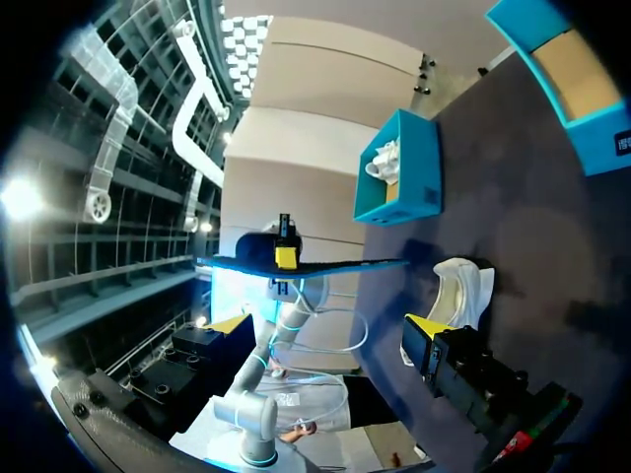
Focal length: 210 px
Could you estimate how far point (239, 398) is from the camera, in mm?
approx. 394 millimetres

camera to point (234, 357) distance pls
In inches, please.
approx. 3.3 inches

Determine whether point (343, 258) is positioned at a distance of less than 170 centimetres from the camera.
no

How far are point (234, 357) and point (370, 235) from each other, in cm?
approx. 95.9 centimetres

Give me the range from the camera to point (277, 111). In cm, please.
approx. 184.9 centimetres

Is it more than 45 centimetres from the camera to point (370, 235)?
yes

